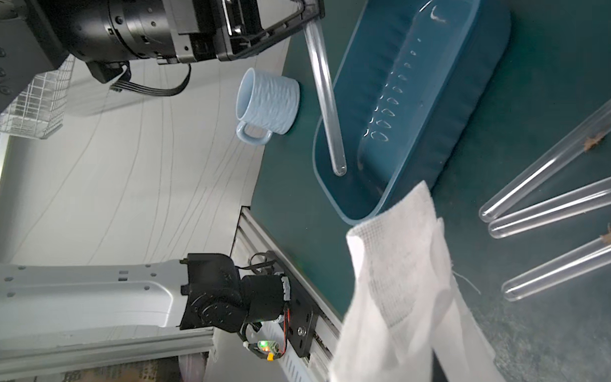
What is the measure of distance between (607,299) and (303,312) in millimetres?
366

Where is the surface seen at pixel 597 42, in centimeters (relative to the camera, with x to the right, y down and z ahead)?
(20.5, -9.8, 19.2)

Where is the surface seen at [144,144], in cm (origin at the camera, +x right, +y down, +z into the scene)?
(-29.3, -8.6, 71.4)

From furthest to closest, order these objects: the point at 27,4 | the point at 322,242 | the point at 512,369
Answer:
1. the point at 322,242
2. the point at 27,4
3. the point at 512,369

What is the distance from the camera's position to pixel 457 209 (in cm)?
28.1

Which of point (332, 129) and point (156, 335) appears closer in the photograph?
point (332, 129)

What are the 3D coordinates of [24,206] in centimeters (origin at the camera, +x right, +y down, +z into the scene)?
(-45.8, 2.1, 68.6)

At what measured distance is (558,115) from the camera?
8.33 inches

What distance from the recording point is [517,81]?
0.802ft

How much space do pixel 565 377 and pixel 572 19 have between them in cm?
23.6

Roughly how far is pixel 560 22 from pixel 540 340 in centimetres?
22.1

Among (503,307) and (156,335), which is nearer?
(503,307)

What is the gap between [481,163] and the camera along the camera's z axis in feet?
0.872

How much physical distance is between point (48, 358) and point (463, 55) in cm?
83.3

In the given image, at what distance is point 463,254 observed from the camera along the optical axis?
27.0cm

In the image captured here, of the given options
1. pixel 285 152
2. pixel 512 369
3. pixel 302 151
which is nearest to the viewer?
pixel 512 369

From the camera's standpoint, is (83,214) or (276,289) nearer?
(276,289)

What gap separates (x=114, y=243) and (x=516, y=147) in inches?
29.13

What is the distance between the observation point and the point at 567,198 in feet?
0.654

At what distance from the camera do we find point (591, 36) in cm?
19.7

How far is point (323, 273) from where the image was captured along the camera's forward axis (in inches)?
18.26

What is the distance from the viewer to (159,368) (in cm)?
82.6

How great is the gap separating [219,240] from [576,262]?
724 millimetres
